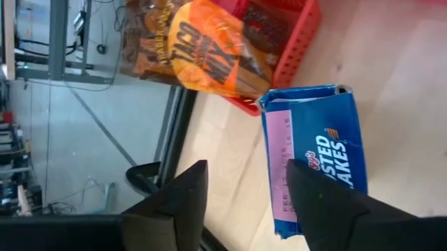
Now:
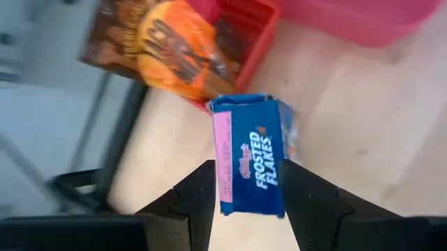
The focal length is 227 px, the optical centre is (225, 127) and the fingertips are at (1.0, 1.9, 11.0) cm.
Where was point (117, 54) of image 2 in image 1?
[152, 62]
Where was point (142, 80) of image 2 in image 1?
[179, 84]
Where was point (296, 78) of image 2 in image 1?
[351, 61]
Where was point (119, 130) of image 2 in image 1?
[175, 127]
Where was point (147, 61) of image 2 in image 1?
[180, 64]
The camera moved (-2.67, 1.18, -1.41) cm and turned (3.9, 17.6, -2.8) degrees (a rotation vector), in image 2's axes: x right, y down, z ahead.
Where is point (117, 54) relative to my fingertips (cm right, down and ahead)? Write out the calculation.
In image 1: (152, 62)
Lens distortion: small
Without the rotation = (152, 62) rotated by (-3.9, -17.6, 2.8) degrees = (70, 64)
Disparity in x = 70 - 117 = -47 px
Pixels from centre = 70 - 225 = -155 px
Depth = (focal length * move right - pixels from centre * move ahead) / disparity = (227 * (-2.67) - (-155) * (-1.41)) / (-47) = (-606.09 - 218.55) / (-47) = -824.64 / (-47) = 17.5 cm
Right of the camera = (x - centre x) * depth / focal length = (117 - 225) * 17.5 / 227 = -8.3 cm
Down from the camera = (y - centre y) * depth / focal length = (54 - 127) * 17.5 / 227 = -5.6 cm
Offset = (right, down, depth) - fingertips = (-8.3, -5.6, 17.5) - (1.0, 1.9, 11.0) = (-9.3, -7.5, 6.5) cm
Would closing now pinch that exact spot? no
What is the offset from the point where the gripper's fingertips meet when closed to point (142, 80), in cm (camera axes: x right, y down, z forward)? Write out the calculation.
In image 1: (179, 84)
Lens distortion: small
Without the rotation = (179, 84) rotated by (-3.9, -17.6, 2.8) degrees = (102, 92)
Disparity in x = 102 - 142 = -40 px
Pixels from centre = 102 - 225 = -123 px
Depth = (focal length * move right - pixels from centre * move ahead) / disparity = (227 * (-2.67) - (-123) * (-1.41)) / (-40) = (-606.09 - 173.43) / (-40) = -779.52 / (-40) = 19.5 cm
Right of the camera = (x - centre x) * depth / focal length = (142 - 225) * 19.5 / 227 = -7.1 cm
Down from the camera = (y - centre y) * depth / focal length = (80 - 127) * 19.5 / 227 = -4.0 cm
Offset = (right, down, depth) - fingertips = (-7.1, -4.0, 19.5) - (1.0, 1.9, 11.0) = (-8.1, -5.9, 8.5) cm
Would closing now pinch that exact spot? no
